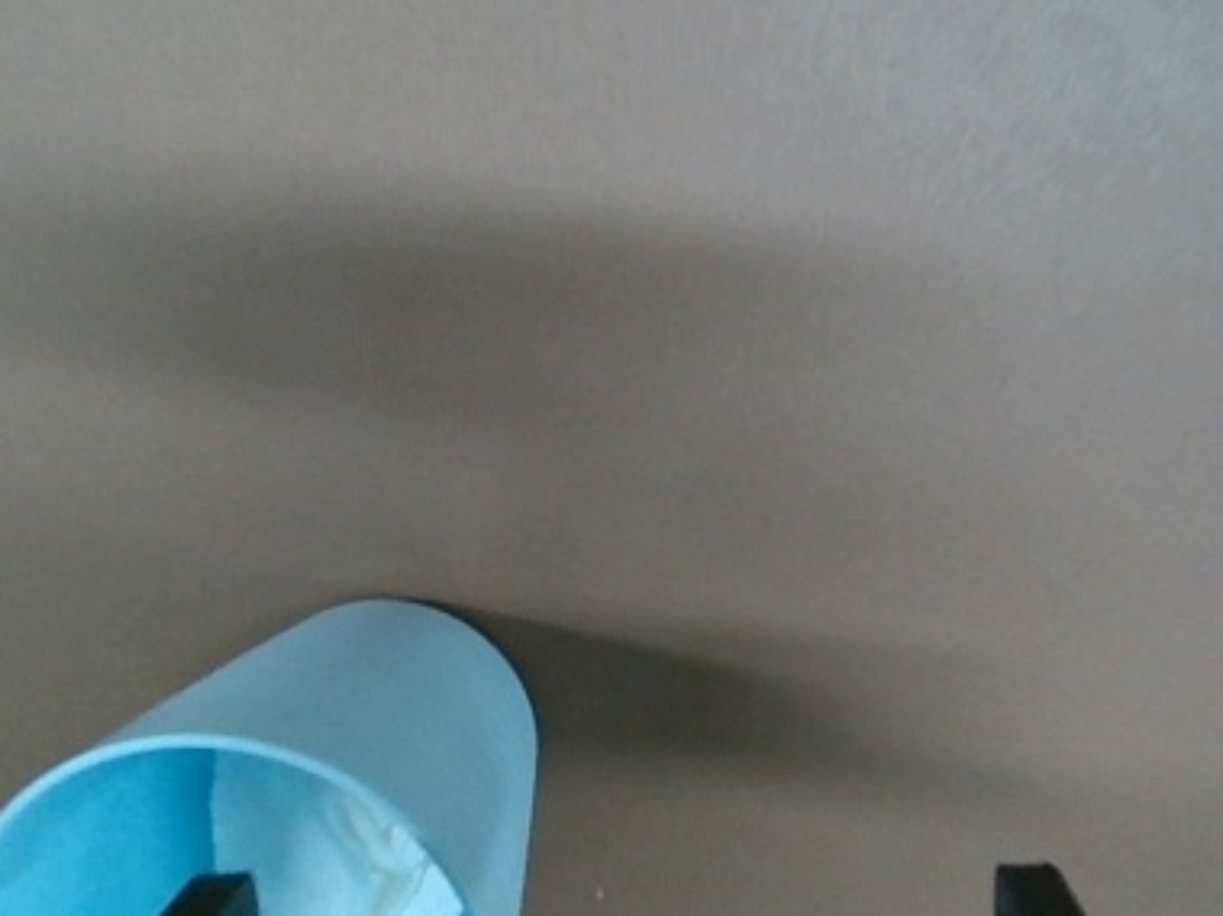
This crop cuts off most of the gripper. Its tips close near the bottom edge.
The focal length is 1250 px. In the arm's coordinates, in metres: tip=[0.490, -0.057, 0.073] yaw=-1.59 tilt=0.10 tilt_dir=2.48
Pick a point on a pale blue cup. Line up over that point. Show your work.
Pale blue cup: at (388, 701)
Going straight down, the gripper lands at: (678, 663)
Gap right in the image ≈ -0.042 m
Gap up in the image ≈ 0.011 m, after correcting for the viewing angle (in raw pixels, the point is below the landing spot)
Image right, in the arm's axes = (cos(yaw), sin(yaw)) = (cos(-1.59), sin(-1.59)) = (-0.019, -1.000)
Image up, in the arm's axes = (-sin(yaw), cos(yaw)) = (1.000, -0.019)
Move = gap right * image right + gap up * image up = -0.042 * (-0.019, -1.000) + 0.011 * (1.000, -0.019) = (0.012, 0.042) m
Target = tip + move = (0.490, -0.057) + (0.012, 0.042) = (0.502, -0.015) m
Distance to move = sqrt(0.012^2 + 0.042^2) = 0.044 m
Lined up to begin with (within 0.02 m)? 0.044 >= 0.02, so no
